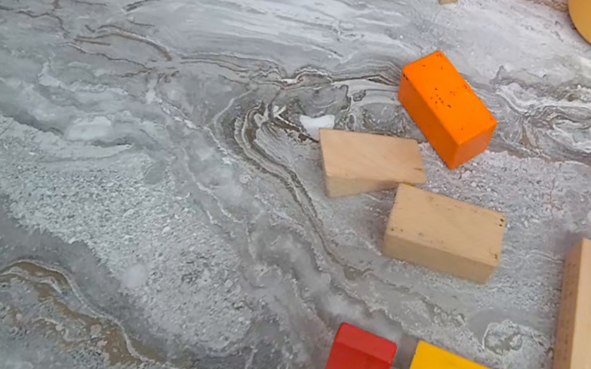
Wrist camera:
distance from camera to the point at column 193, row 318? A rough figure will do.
That's 11 inches.
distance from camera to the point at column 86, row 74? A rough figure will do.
That's 14 inches.
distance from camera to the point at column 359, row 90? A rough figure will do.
That's 13 inches.
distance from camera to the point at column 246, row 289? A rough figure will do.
That's 11 inches.
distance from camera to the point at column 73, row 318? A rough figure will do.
That's 11 inches.
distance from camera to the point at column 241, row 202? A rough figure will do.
That's 12 inches.
